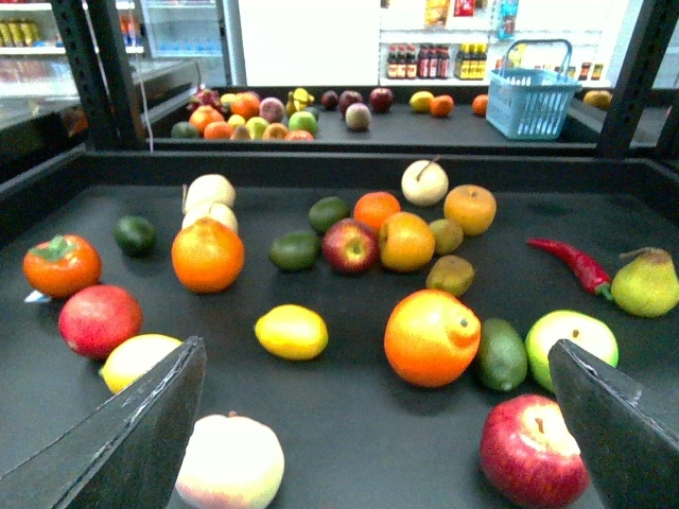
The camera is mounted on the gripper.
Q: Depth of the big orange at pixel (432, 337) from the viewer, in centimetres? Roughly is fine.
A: around 41 centimetres
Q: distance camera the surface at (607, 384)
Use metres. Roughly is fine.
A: around 0.08 metres
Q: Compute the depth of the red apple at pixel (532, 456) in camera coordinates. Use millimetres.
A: around 306 millimetres
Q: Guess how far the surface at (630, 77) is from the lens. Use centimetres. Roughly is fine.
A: around 87 centimetres
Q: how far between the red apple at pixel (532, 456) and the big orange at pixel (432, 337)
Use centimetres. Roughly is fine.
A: around 14 centimetres
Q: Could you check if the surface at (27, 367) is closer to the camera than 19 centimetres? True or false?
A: false
